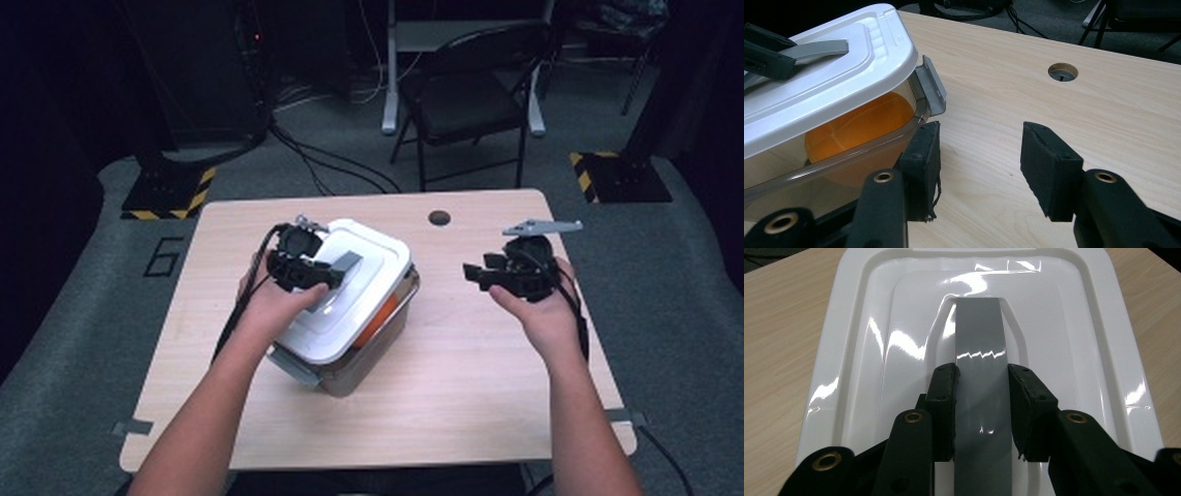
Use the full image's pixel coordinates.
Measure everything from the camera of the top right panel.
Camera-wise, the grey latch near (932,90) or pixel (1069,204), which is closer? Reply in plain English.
Pixel (1069,204) is nearer the lens.
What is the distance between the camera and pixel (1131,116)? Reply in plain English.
321 millimetres, roughly.
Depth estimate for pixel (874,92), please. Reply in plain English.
Depth: 176 millimetres.
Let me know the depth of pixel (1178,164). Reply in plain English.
Around 273 millimetres.
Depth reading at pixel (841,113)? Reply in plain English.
The depth is 175 millimetres.
